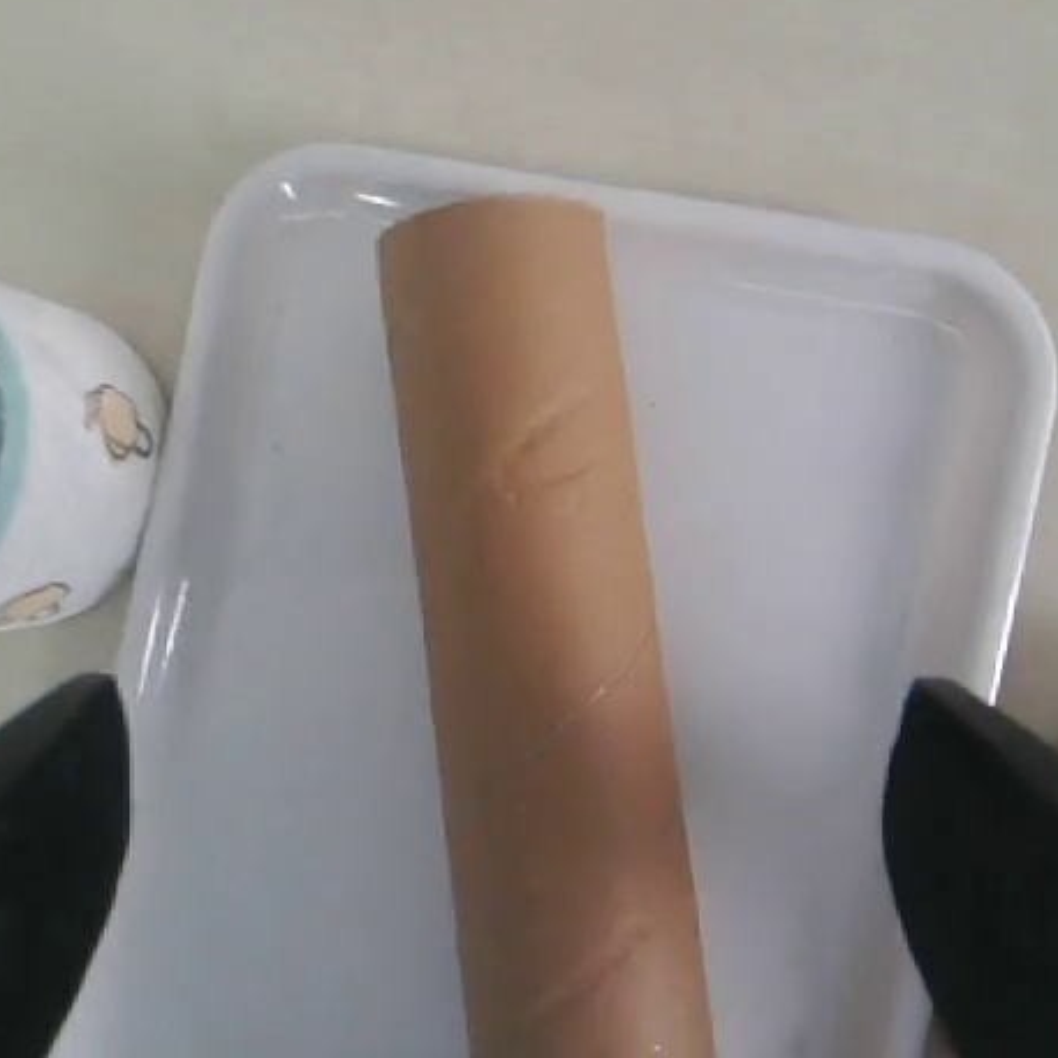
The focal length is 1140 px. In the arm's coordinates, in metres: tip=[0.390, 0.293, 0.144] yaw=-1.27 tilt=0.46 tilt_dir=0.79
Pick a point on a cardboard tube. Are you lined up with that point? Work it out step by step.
Cardboard tube: pixel (568, 855)
Spot straight below the gripper: (625, 650)
Gap right in the image ≈ -0.008 m
Gap up in the image ≈ -0.037 m
Image right, in the arm's axes = (cos(yaw), sin(yaw)) = (cos(-1.27), sin(-1.27)) = (0.296, -0.955)
Image up, in the arm's axes = (-sin(yaw), cos(yaw)) = (0.955, 0.296)
Move = gap right × image right + gap up × image up = -0.008 × (0.296, -0.955) + (-0.037) × (0.955, 0.296) = (-0.038, -0.003) m
New position = tip + move = (0.390, 0.293) + (-0.038, -0.003) = (0.352, 0.290) m
Distance to move = √((-0.038)² + (-0.003)²) = 0.038 m
Lined up (within 0.02 m)? 0.038 ≥ 0.02, so no
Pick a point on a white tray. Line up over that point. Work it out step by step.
White tray: pixel (841, 385)
Spot straight below the gripper: (625, 650)
Gap right in the image ≈ 0.042 m
Gap up in the image ≈ 0.056 m
Image right, in the arm's axes = (cos(yaw), sin(yaw)) = (cos(-1.27), sin(-1.27)) = (0.296, -0.955)
Image up, in the arm's axes = (-sin(yaw), cos(yaw)) = (0.955, 0.296)
Move = gap right × image right + gap up × image up = 0.042 × (0.296, -0.955) + 0.056 × (0.955, 0.296) = (0.066, -0.024) m
New position = tip + move = (0.390, 0.293) + (0.066, -0.024) = (0.456, 0.269) m
Distance to move = √(0.066² + (-0.024)²) = 0.070 m
Lined up before the move (within 0.02 m)? 0.070 ≥ 0.02, so no
